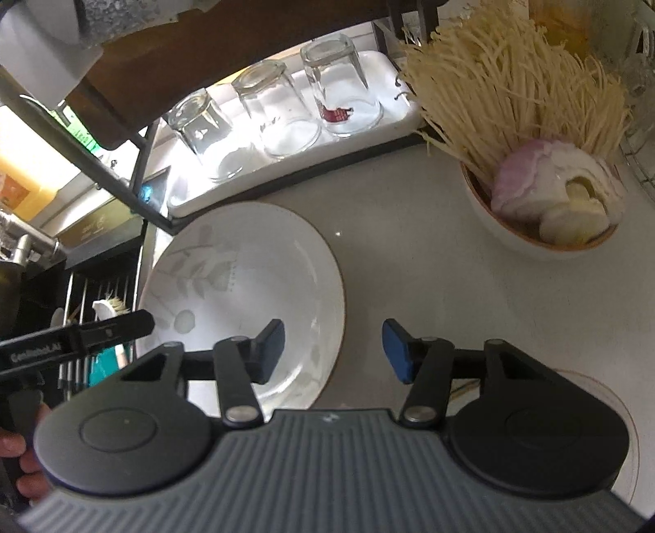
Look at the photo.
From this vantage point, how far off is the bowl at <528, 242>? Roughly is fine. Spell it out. fourteen centimetres
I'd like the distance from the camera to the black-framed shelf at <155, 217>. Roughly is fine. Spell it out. twenty-seven centimetres
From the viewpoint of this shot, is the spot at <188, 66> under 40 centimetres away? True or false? true
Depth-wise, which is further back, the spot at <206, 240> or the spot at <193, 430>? the spot at <206, 240>
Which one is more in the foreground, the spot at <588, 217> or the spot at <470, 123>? the spot at <588, 217>
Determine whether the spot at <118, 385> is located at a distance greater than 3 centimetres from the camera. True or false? true
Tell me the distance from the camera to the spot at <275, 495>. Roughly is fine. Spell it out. four centimetres
